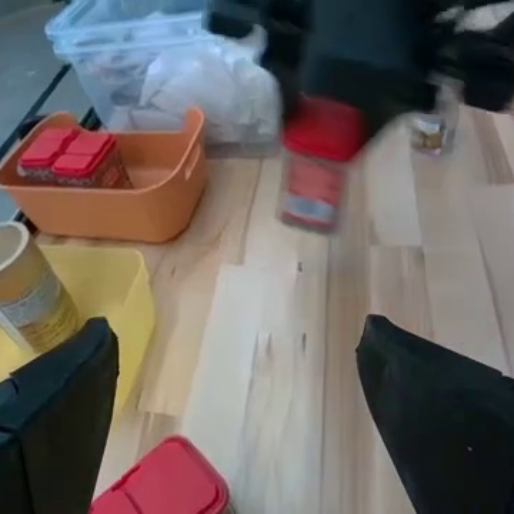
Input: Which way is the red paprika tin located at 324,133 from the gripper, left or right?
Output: Going by the photo, right.
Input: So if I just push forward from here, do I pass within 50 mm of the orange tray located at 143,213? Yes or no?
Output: no
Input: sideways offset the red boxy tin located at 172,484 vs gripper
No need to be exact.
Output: Roughly 22 mm left.
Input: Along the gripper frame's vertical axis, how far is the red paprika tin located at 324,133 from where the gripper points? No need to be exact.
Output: About 30 mm up.
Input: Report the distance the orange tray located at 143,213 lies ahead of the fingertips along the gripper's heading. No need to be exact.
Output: The orange tray located at 143,213: 332 mm.
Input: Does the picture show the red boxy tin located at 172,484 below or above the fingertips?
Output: The red boxy tin located at 172,484 appears below the fingertips in the picture.
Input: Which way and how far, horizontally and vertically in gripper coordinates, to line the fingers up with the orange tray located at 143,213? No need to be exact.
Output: Go 60 mm left and 51 mm down.
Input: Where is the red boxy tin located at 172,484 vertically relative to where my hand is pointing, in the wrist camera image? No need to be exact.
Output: Jog 130 mm down.
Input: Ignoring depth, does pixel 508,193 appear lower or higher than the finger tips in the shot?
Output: Pixel 508,193 is higher in the shot.
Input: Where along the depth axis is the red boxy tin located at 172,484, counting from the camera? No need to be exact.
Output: It's about 232 mm away.
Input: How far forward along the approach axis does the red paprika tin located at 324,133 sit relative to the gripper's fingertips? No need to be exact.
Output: Approximately 229 mm.
